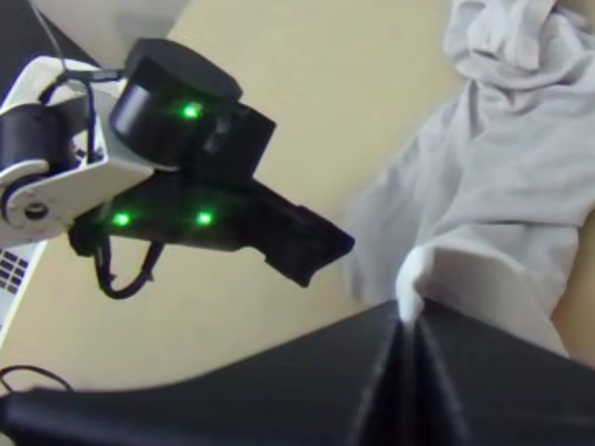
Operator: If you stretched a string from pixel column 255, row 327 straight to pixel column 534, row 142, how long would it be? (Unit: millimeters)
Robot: 312 millimeters
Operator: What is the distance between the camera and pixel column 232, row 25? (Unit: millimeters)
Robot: 755 millimeters
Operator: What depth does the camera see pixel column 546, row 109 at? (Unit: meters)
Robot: 0.468 meters
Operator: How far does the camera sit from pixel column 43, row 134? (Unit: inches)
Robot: 11.6 inches
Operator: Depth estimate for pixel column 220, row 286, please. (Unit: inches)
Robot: 23.0 inches
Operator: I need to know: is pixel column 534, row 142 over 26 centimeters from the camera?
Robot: yep
